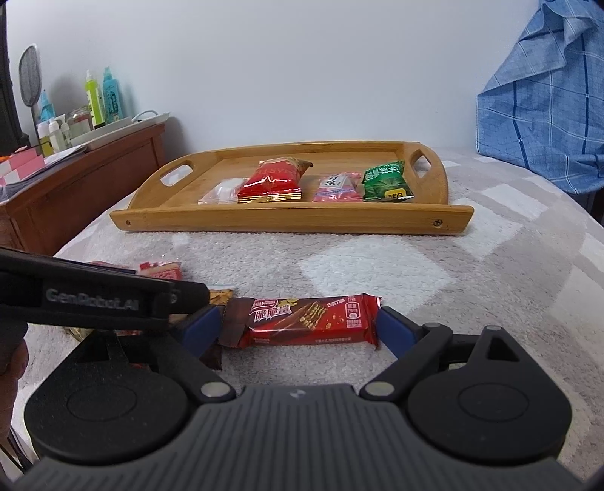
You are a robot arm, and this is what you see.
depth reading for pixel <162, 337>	8.1 cm
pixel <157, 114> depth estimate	69.5 cm
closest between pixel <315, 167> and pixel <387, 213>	Pixel <387, 213>
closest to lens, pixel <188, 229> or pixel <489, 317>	Pixel <489, 317>
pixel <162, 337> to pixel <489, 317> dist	18.1 cm
